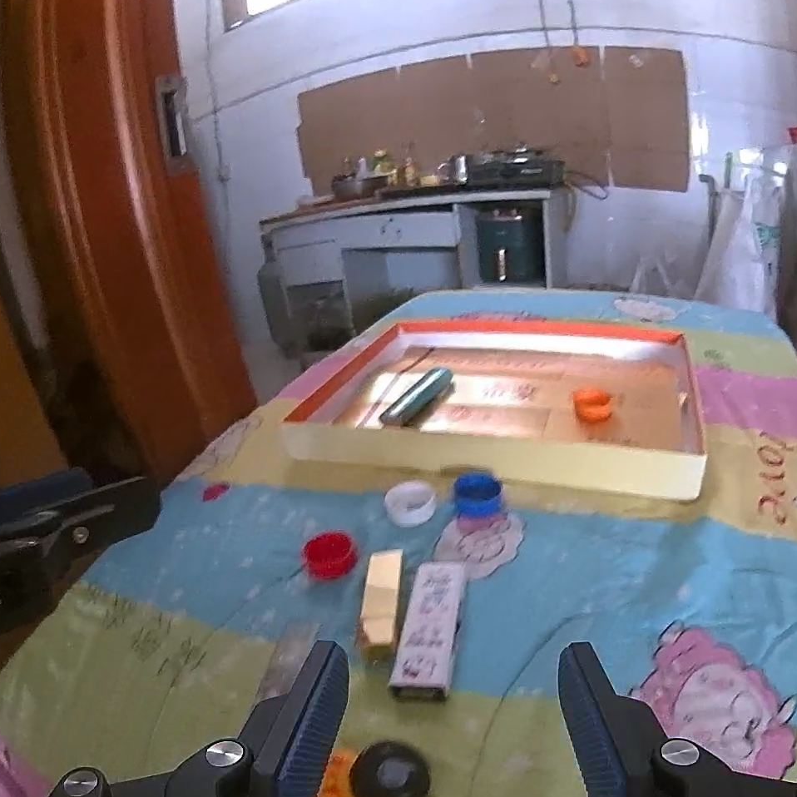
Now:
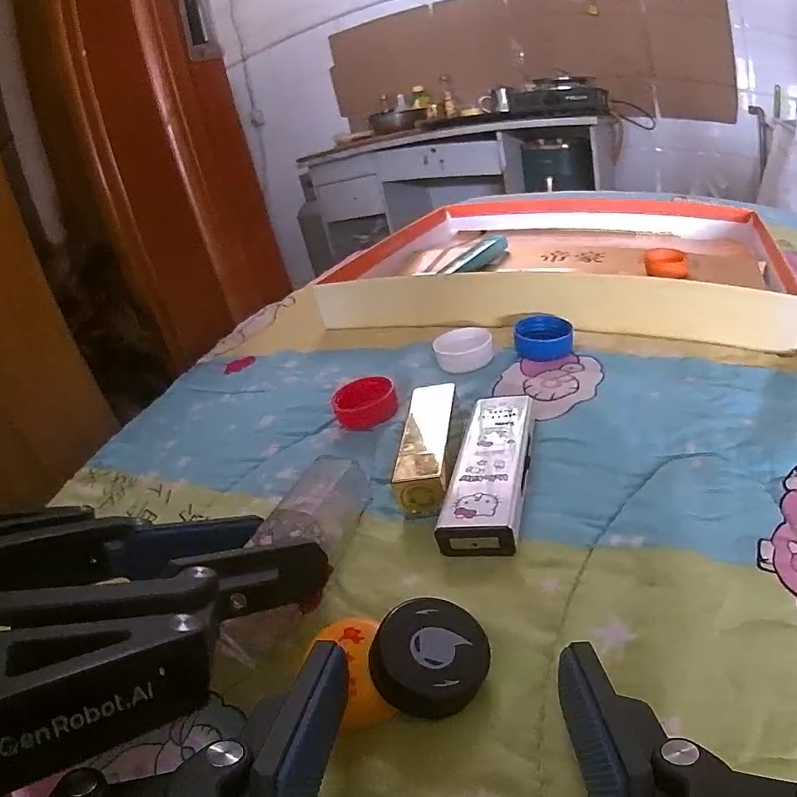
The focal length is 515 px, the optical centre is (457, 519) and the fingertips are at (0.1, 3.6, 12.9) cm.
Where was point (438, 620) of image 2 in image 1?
[395, 755]
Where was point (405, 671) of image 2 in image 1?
[374, 787]
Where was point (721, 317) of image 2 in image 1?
[631, 473]
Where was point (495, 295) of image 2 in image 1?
[438, 450]
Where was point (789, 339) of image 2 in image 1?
[691, 490]
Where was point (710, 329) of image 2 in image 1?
[621, 481]
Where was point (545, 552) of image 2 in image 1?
[469, 700]
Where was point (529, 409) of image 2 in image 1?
[462, 574]
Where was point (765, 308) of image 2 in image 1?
[669, 467]
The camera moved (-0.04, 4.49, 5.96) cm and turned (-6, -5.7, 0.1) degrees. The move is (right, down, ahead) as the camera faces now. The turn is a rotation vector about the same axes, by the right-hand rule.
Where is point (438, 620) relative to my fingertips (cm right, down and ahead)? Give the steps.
Same point in image 1: (395, 755)
Lens distortion: too large to triangulate
Depth ≈ 12.7 cm
Right of the camera = (x - centre x) × depth / focal length = (438 - 457) × 12.7 / 515 = -0.5 cm
Down from the camera = (y - centre y) × depth / focal length = (620 - 519) × 12.7 / 515 = 2.5 cm
From the fingertips = (right, down, depth) - fingertips = (-0.5, 2.5, 12.7) - (0.1, 3.6, 12.9) = (-0.6, -1.1, -0.2) cm
Is that point where the fingertips would close? maybe
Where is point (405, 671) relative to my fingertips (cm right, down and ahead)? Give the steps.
Same point in image 1: (374, 787)
Lens distortion: too large to triangulate
Depth ≈ 11.8 cm
Right of the camera = (x - centre x) × depth / focal length = (405 - 457) × 11.8 / 515 = -1.2 cm
Down from the camera = (y - centre y) × depth / focal length = (671 - 519) × 11.8 / 515 = 3.5 cm
From the fingertips = (right, down, depth) - fingertips = (-1.2, 3.5, 11.8) - (0.1, 3.6, 12.9) = (-1.3, -0.1, -1.1) cm
Is that point where the fingertips would close? yes
